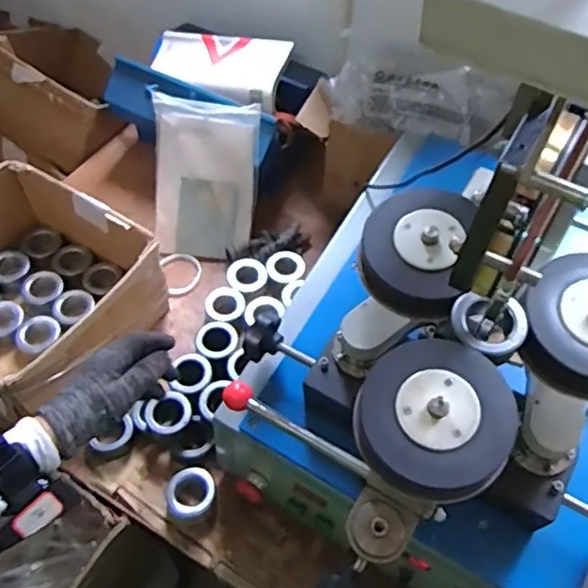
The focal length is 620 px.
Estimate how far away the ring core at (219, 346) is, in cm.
99.1
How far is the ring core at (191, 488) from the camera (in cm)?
88.6
